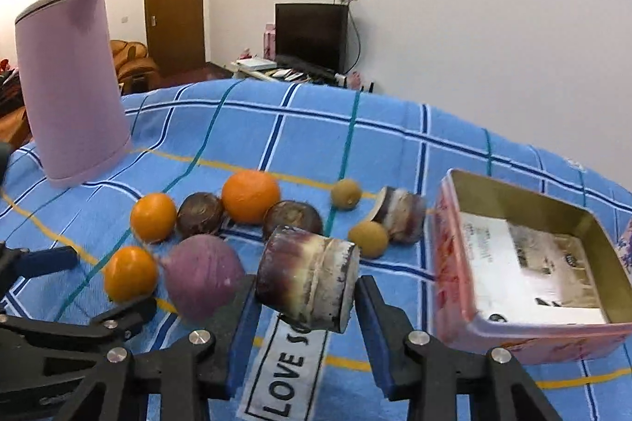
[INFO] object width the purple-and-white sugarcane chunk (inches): 1.4
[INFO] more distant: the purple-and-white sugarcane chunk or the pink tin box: pink tin box
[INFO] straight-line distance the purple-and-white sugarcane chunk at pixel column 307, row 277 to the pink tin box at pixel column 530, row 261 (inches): 9.1
